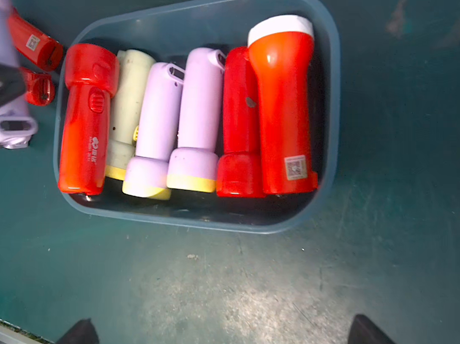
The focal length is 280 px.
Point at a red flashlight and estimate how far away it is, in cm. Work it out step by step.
Position in the image: (91, 63)
Endpoints: (79, 192), (94, 44)
Apparent span = √((94 − 79)² + (192 − 44)²) = 149 px
Physical span ≈ 12.2 cm
Distance from the camera = focal length × physical span / apparent span = 280 × 12.2 / 149 = 22.9 cm
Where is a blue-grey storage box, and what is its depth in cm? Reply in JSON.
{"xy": [214, 21], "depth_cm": 23.5}
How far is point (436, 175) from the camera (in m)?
0.22
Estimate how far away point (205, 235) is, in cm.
27.9
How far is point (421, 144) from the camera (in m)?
0.22
